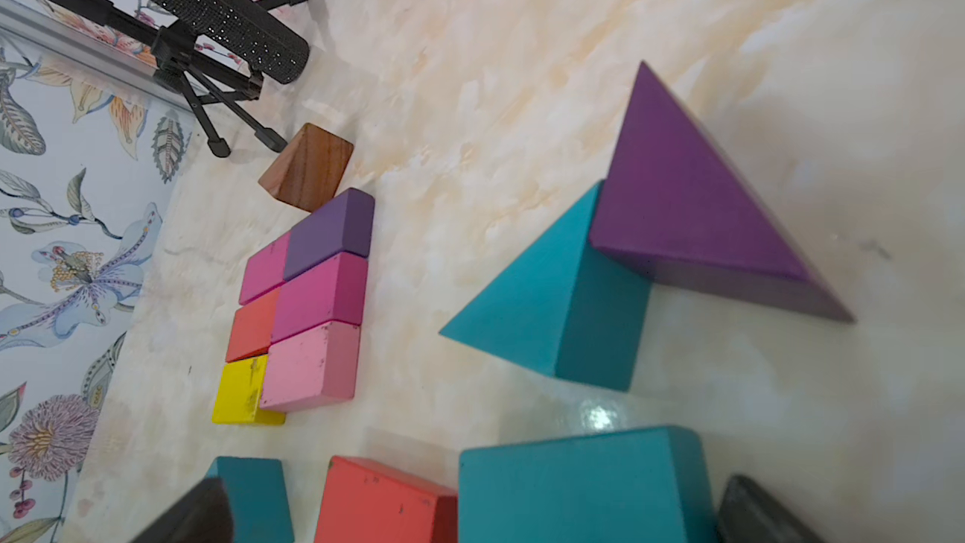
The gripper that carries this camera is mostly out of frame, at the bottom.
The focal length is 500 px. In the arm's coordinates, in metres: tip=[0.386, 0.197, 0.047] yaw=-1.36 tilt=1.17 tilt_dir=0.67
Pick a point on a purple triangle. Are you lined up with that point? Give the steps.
Purple triangle: pixel (681, 225)
Going straight down, the gripper lands at: (553, 515)
Error right in the picture ≈ 0.045 m
Error up in the picture ≈ 0.045 m
Picture right, in the arm's axes = (cos(yaw), sin(yaw)) = (cos(-1.36), sin(-1.36)) = (0.209, -0.978)
Picture up, in the arm's axes = (-sin(yaw), cos(yaw)) = (0.978, 0.209)
Move = error right · picture right + error up · picture up = 0.045 · (0.209, -0.978) + 0.045 · (0.978, 0.209) = (0.053, -0.035) m
Goal = tip + move = (0.386, 0.197) + (0.053, -0.035) = (0.439, 0.162) m
Distance to move = √(0.053² + (-0.035)²) = 0.064 m
Lined up (within 0.02 m)? 0.064 ≥ 0.02, so no
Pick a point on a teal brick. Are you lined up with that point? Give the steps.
Teal brick: pixel (587, 517)
Going straight down, the gripper lands at: (553, 515)
Error right in the picture ≈ 0.008 m
Error up in the picture ≈ 0.000 m
Picture right, in the arm's axes = (cos(yaw), sin(yaw)) = (cos(-1.36), sin(-1.36)) = (0.209, -0.978)
Picture up, in the arm's axes = (-sin(yaw), cos(yaw)) = (0.978, 0.209)
Move = error right · picture right + error up · picture up = 0.008 · (0.209, -0.978) + 0.000 · (0.978, 0.209) = (0.002, -0.008) m
Goal = tip + move = (0.386, 0.197) + (0.002, -0.008) = (0.388, 0.189) m
Distance to move = √(0.002² + (-0.008)²) = 0.008 m
Lined up (within 0.02 m)? 0.008 < 0.02, so yes
